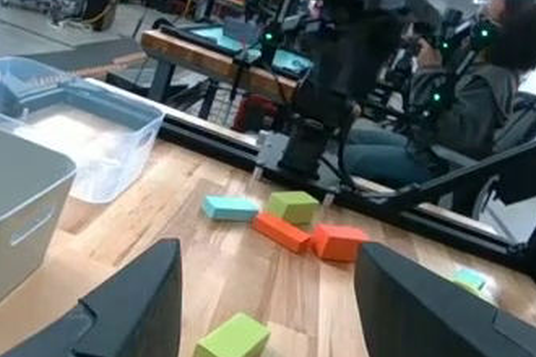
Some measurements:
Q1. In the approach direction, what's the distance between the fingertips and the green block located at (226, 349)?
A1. 19.4 cm

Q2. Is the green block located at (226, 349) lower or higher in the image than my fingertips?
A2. Lower

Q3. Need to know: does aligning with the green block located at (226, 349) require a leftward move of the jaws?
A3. Yes

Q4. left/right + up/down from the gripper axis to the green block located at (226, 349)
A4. Left 1.7 cm and down 17.3 cm

